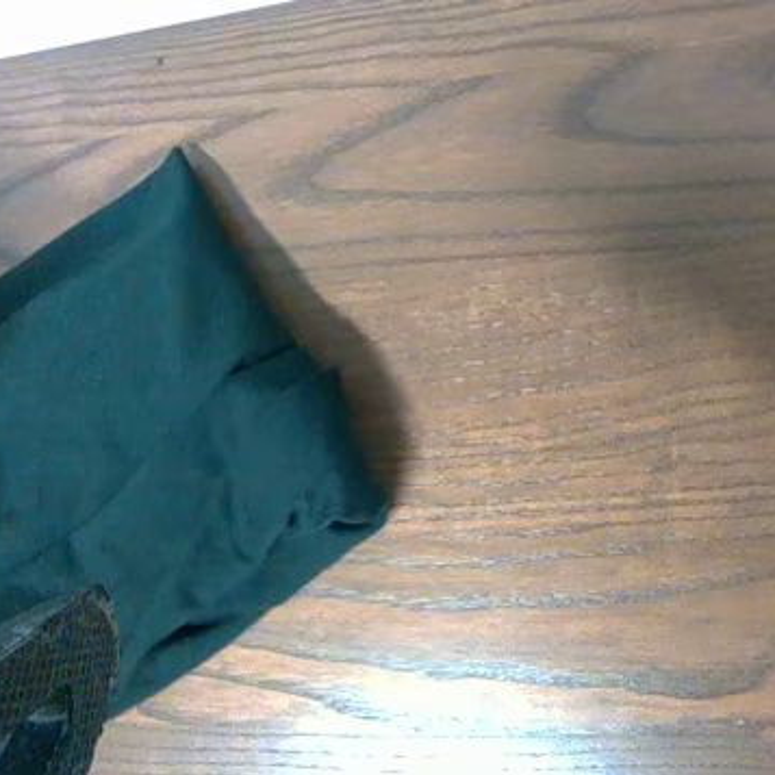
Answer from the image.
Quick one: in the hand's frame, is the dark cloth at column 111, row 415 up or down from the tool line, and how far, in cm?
down by 7.5
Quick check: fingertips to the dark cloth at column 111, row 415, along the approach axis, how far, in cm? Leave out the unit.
21.6
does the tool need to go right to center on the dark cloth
No.
